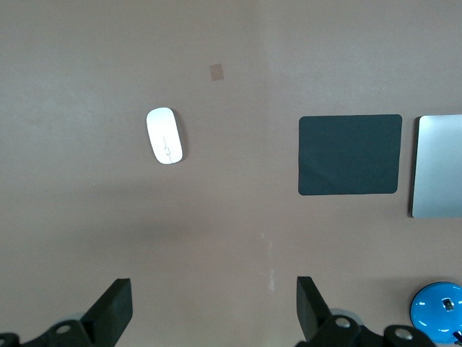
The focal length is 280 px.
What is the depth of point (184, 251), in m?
0.617
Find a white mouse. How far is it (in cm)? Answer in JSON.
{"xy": [162, 130], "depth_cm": 56.2}
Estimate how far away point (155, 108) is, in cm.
56.5
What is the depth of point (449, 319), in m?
0.607
